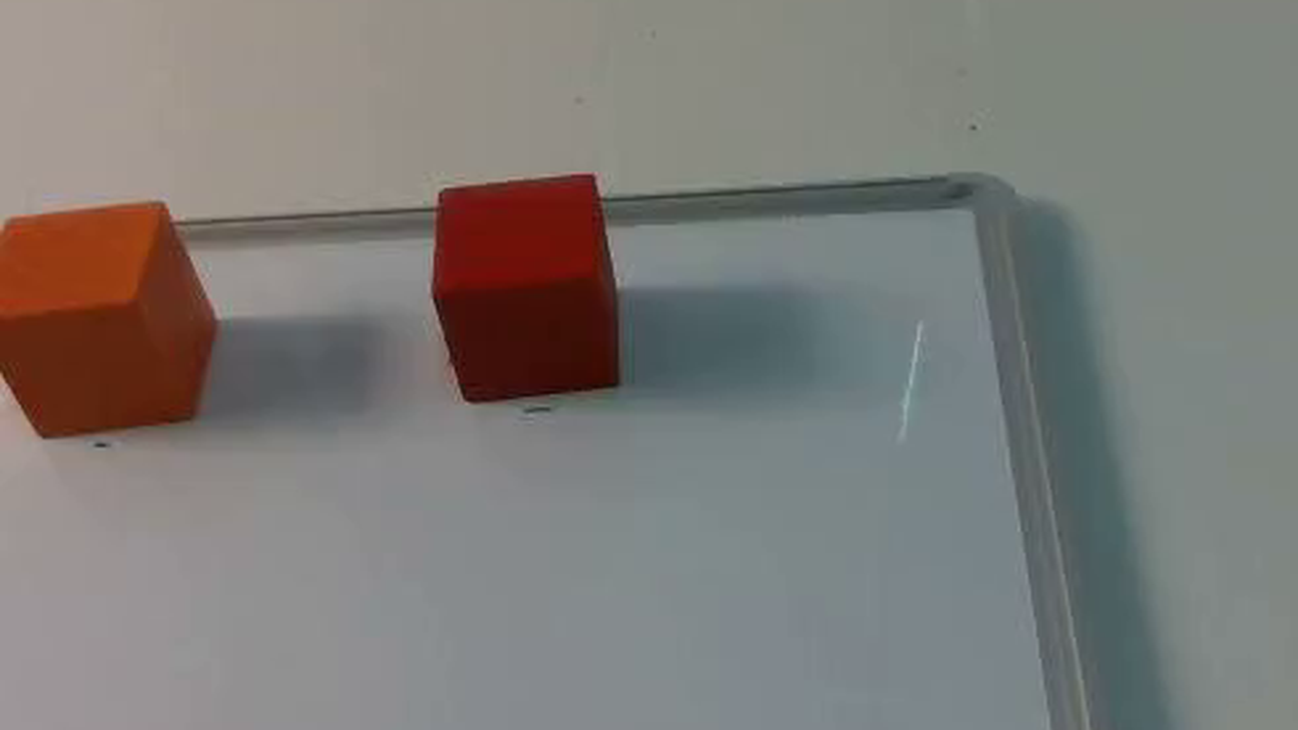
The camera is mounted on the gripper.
> How far should the jaws open to grab the red cube at (524, 286)?
[1] 0.052 m
[2] 0.209 m
[3] 0.104 m
[4] 0.420 m
[1] 0.052 m
